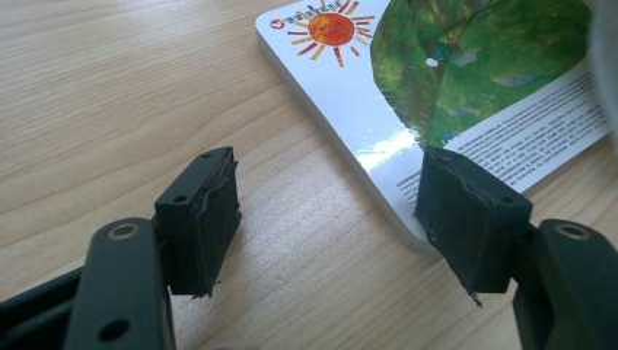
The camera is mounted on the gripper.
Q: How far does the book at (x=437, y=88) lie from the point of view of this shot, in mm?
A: Around 133 millimeters.
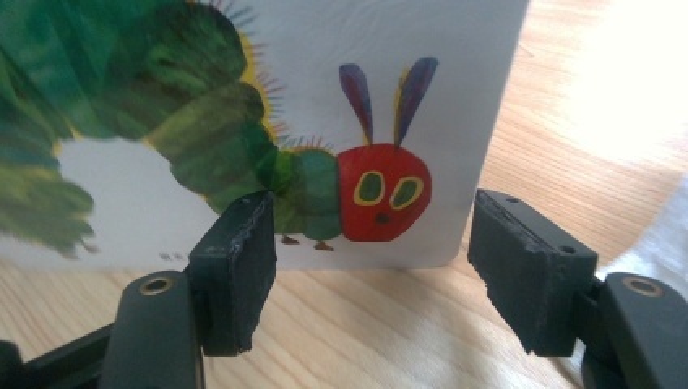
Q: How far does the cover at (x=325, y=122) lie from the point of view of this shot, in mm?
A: Around 78 millimeters.
